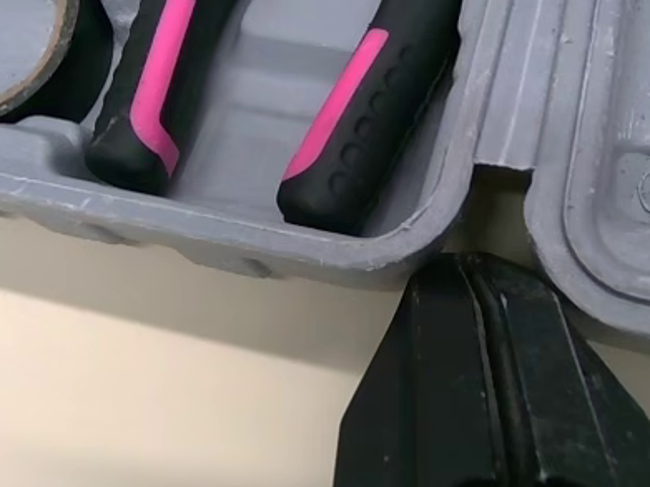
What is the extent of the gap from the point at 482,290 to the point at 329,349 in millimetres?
29

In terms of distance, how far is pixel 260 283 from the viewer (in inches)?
4.26

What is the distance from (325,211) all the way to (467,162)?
0.066ft

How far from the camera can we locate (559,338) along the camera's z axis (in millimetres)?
74

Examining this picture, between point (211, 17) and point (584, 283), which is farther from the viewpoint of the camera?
point (211, 17)

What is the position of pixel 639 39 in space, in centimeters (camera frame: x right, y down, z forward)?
(5.2, -3.4, 10.1)

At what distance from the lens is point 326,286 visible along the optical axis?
10.5 centimetres

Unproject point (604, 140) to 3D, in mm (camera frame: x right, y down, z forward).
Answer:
(36, -13, 80)

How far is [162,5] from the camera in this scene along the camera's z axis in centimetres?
10.6

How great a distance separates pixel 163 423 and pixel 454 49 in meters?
0.072

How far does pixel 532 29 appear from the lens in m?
0.089

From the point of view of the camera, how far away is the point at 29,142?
0.102 m

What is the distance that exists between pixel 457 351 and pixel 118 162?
0.187 feet

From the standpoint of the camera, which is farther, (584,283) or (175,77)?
(175,77)

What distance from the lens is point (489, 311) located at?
7.9cm

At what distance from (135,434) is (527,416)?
64 mm

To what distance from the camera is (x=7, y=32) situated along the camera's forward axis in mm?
121

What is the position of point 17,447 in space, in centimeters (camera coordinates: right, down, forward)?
(-4.6, 3.1, 10.7)

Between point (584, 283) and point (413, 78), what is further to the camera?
point (413, 78)

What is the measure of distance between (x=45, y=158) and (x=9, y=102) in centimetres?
1.6

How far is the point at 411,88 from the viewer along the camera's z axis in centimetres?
9.4
